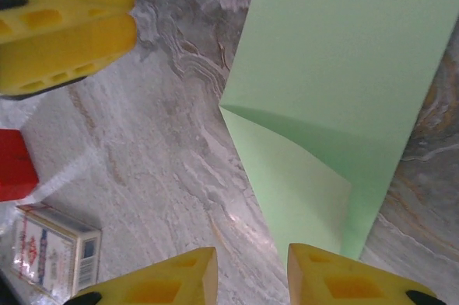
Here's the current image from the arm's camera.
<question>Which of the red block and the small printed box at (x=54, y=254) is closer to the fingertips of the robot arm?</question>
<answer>small printed box</answer>
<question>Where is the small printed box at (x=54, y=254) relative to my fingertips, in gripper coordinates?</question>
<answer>0.148 m to the left, 0.100 m down, 0.102 m forward</answer>
